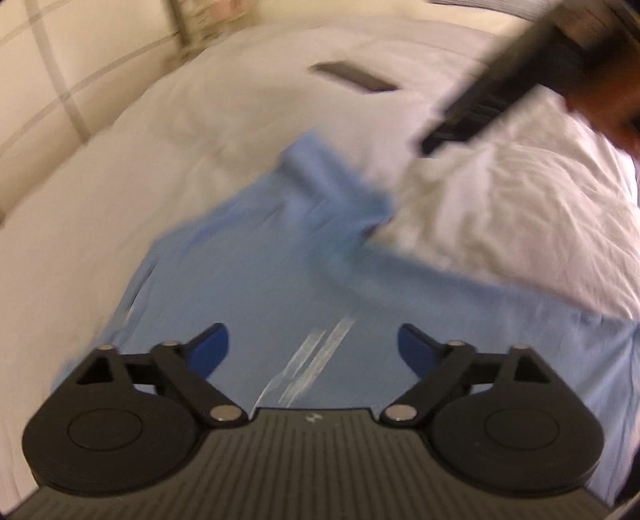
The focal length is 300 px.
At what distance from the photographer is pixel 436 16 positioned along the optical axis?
0.60m

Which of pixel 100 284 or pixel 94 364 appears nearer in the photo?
pixel 94 364

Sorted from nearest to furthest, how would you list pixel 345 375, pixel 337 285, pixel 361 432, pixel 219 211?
1. pixel 361 432
2. pixel 345 375
3. pixel 337 285
4. pixel 219 211

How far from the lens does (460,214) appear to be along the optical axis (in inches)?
11.58

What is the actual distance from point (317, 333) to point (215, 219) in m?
0.19

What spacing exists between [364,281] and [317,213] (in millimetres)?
107

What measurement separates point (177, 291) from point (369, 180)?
0.844 feet

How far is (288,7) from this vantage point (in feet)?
3.03

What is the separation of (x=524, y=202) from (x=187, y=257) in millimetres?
396

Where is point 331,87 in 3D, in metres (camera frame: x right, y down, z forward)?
(0.026, -0.277, 0.419)

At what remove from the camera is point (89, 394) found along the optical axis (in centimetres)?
5.5

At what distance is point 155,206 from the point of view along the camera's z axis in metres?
0.42

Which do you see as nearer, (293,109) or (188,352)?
(188,352)

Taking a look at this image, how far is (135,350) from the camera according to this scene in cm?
26.3

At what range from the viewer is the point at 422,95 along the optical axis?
0.41 metres

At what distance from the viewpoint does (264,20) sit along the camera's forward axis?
1062 mm

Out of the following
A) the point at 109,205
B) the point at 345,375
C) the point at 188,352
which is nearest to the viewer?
the point at 188,352

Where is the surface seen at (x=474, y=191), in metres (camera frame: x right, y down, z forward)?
(0.188, -0.082, 0.311)

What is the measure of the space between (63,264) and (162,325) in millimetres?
310

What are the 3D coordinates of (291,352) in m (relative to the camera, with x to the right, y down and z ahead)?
(-0.020, 0.076, 0.246)

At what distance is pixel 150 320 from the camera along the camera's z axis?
28.4 cm

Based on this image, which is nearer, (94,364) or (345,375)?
(94,364)

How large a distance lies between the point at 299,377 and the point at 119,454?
196mm
